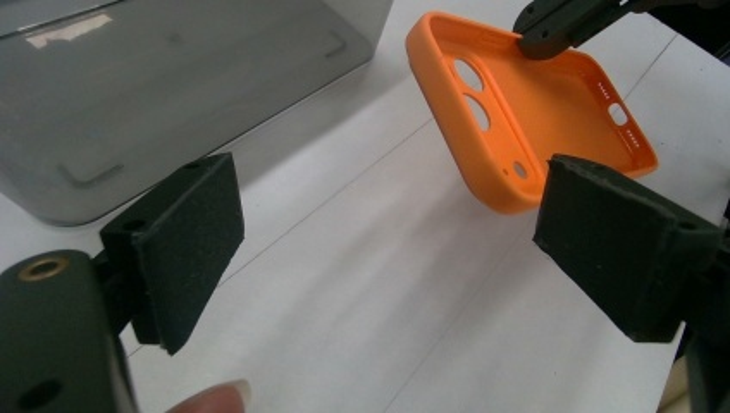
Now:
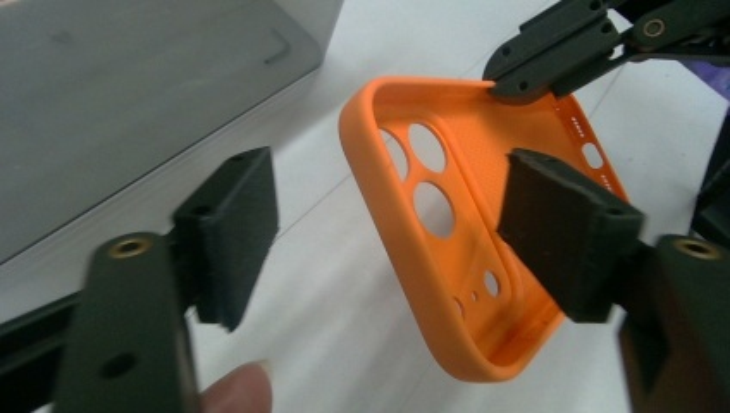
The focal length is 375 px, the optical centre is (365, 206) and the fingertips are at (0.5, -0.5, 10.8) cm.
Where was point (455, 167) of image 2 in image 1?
[490, 92]
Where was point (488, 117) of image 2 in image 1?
[517, 67]
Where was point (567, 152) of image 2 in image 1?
[593, 114]
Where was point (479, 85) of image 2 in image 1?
[509, 34]
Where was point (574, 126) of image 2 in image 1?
[600, 90]
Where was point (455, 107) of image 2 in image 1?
[490, 53]
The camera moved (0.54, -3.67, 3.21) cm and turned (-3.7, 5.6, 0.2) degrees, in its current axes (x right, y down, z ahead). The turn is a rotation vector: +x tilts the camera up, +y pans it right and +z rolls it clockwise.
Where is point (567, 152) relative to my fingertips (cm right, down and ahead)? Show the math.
In image 1: (593, 114)
Lens distortion: small
Without the rotation = (593, 114) rotated by (3.7, -5.6, -0.2) degrees = (549, 93)
Shift in y = 93 − 152 = -59 px
Pixels from centre = 93 − 206 = -113 px
Depth = (focal length × move down − pixels from centre × move ahead) ÷ shift = (375 × (-3.67) − (-113) × 3.21) ÷ (-59) = (-1376.25 − (-362.73)) ÷ (-59) = -1013.52 ÷ (-59) = 17.2 cm
Right of the camera = (x − centre x) × depth ÷ focal length = (567 − 365) × 17.2 ÷ 375 = 9.3 cm
Down from the camera = (y − centre y) × depth ÷ focal length = (152 − 206) × 17.2 ÷ 375 = -2.5 cm
From the fingertips = (right, down, depth) − fingertips = (9.3, -2.5, 17.2) − (0.5, -0.5, 10.8) = (8.8, -2.0, 6.4) cm
Would the fingertips close on that exact spot? no
